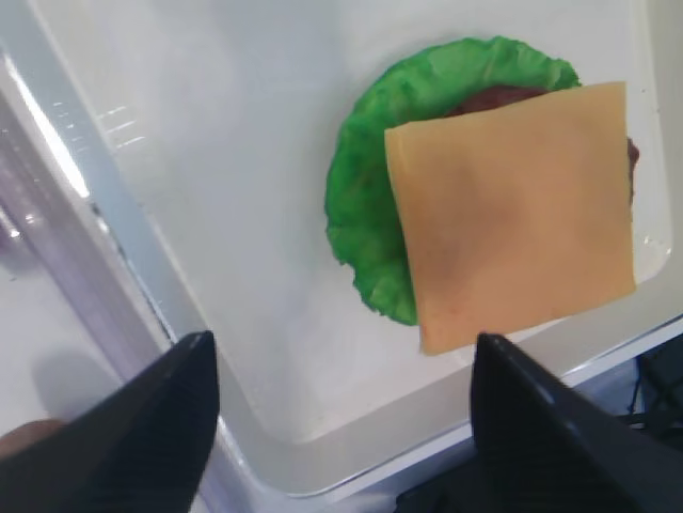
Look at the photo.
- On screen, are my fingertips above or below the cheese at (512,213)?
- below
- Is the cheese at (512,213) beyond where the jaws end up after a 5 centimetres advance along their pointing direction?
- yes
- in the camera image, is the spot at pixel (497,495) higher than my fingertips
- no
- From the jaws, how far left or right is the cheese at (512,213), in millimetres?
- right: 61 millimetres
